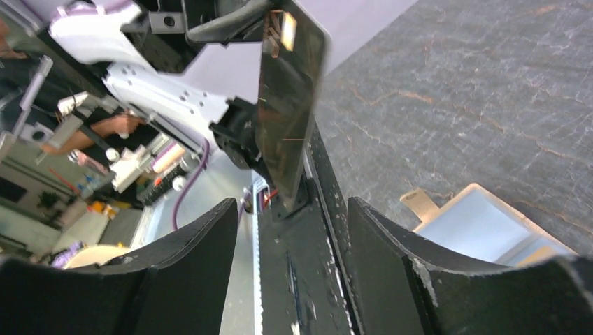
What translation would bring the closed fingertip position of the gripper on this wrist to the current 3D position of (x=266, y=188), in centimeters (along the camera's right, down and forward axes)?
(-4.9, 1.9, 39.0)

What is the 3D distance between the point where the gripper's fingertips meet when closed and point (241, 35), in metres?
0.09

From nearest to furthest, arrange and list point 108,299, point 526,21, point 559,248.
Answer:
point 108,299 < point 559,248 < point 526,21

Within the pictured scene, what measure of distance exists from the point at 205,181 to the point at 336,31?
47.1 cm

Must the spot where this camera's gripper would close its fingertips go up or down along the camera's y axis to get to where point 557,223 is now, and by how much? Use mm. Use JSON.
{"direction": "down", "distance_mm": 26}

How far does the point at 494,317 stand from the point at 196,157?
83.4 cm

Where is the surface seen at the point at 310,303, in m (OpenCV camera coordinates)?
(0.018, 0.152, 0.338)

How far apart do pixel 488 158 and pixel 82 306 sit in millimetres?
347

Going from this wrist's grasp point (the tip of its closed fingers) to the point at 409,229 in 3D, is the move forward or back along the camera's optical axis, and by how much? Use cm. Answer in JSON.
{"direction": "forward", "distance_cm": 16.5}

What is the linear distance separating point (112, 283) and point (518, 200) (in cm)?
31.1

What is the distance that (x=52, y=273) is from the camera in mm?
40

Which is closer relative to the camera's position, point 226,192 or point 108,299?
point 108,299

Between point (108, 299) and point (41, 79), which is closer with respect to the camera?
point (108, 299)

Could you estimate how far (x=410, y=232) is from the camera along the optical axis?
97 mm

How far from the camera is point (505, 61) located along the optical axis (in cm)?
36.2

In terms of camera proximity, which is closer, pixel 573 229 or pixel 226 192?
pixel 573 229

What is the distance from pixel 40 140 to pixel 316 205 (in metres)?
0.71

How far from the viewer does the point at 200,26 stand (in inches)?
6.22

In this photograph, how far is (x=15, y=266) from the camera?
0.04 metres

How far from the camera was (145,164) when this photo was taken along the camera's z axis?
1.23 meters

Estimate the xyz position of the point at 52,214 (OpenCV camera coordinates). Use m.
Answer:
(-3.812, 0.723, 4.703)

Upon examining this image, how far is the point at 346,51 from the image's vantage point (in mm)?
657

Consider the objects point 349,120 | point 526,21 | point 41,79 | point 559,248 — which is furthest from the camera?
point 41,79

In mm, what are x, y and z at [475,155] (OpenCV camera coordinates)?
(189, -13, 315)

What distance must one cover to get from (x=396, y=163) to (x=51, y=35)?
18.78 inches

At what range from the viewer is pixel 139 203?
1.62 m

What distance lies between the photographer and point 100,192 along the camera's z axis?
1520 mm
